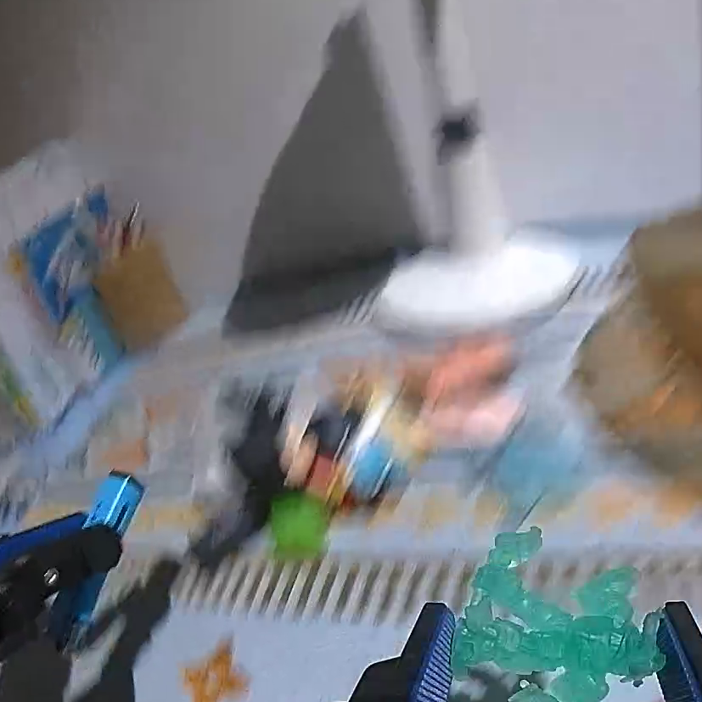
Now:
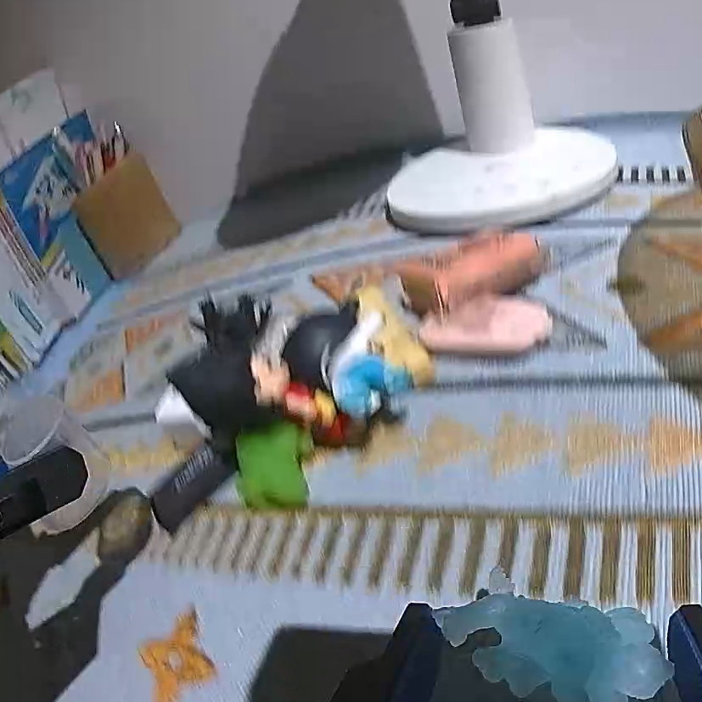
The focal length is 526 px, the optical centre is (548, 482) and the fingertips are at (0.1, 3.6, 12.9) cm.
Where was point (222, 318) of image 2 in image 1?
[251, 395]
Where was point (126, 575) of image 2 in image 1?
[169, 611]
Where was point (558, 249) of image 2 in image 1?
[529, 344]
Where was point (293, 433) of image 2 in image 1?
[318, 493]
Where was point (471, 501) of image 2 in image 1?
[461, 549]
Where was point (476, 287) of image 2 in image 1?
[465, 375]
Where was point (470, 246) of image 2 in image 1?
[458, 341]
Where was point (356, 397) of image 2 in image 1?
[370, 465]
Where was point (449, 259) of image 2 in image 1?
[442, 352]
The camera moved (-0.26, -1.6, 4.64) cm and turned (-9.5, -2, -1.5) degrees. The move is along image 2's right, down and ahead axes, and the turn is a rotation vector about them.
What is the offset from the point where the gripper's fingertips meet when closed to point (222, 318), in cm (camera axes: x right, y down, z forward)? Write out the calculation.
Match in image 1: (251, 395)
Lens distortion: too large to triangulate
Estimated depth ≈ 21.0 cm
Right of the camera ≈ -15.8 cm
Down from the camera ≈ -8.0 cm
From the fingertips = (right, down, depth) - fingertips = (-15.8, -8.0, 21.0) - (0.1, 3.6, 12.9) = (-15.9, -11.6, 8.1) cm
Between the fingers? no
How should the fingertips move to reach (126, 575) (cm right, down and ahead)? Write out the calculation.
Match in image 1: (169, 611)
Lens distortion: too large to triangulate
Estimated depth ≈ 17.2 cm
Right of the camera ≈ -18.5 cm
Down from the camera ≈ 4.1 cm
From the fingertips = (right, down, depth) - fingertips = (-18.5, 4.1, 17.2) - (0.1, 3.6, 12.9) = (-18.6, 0.5, 4.3) cm
Between the fingers? no
